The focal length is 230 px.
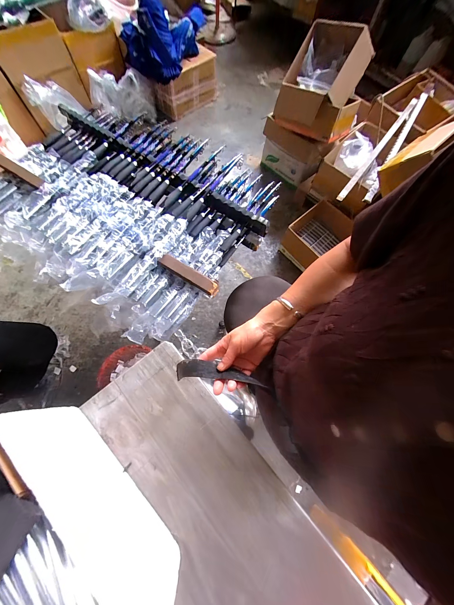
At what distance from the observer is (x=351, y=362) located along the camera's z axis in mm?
198

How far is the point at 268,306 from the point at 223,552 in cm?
43.3

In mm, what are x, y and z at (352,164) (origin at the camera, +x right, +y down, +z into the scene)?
(704, -773, 1275)

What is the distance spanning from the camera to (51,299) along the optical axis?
1332 millimetres

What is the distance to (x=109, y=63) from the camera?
5.679 feet

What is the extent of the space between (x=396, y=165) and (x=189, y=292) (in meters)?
1.08

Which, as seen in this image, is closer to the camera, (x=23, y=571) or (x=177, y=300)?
(x=23, y=571)

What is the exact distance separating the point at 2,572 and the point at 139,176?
91.0cm

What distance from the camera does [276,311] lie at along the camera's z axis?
40.6 centimetres

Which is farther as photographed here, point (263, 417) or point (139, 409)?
point (139, 409)

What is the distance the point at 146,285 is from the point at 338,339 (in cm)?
60.4

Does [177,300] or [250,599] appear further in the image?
[177,300]

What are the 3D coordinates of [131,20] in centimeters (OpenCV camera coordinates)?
(-64.0, -189.2, 152.6)

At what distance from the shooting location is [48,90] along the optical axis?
1.43m

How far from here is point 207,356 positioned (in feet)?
1.35

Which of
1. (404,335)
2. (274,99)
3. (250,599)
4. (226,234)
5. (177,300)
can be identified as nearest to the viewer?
(404,335)

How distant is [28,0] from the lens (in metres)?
1.47

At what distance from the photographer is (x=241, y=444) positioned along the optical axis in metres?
0.46

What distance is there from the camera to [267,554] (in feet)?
1.30

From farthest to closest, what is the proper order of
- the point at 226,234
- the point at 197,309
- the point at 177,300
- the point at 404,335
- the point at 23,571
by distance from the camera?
the point at 197,309
the point at 226,234
the point at 177,300
the point at 23,571
the point at 404,335

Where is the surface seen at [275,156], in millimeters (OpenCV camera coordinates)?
(357, -1068, 1662)

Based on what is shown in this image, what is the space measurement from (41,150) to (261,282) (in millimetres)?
963

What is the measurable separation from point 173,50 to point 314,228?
164.3 centimetres
